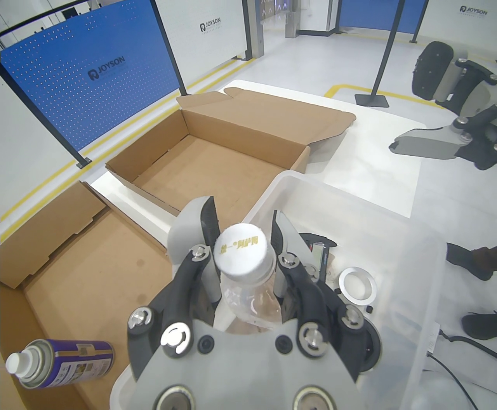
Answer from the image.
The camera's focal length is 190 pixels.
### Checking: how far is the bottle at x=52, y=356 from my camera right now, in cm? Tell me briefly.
Measured from the camera, the bottle at x=52, y=356 is 15.4cm away.

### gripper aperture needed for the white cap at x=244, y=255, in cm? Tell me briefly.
The true width of the white cap at x=244, y=255 is 3.1cm.

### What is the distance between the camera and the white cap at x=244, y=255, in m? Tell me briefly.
The white cap at x=244, y=255 lies at roughly 0.104m from the camera.

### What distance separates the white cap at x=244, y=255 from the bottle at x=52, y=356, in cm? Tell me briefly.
As the crow flies, the white cap at x=244, y=255 to the bottle at x=52, y=356 is 21.8cm.

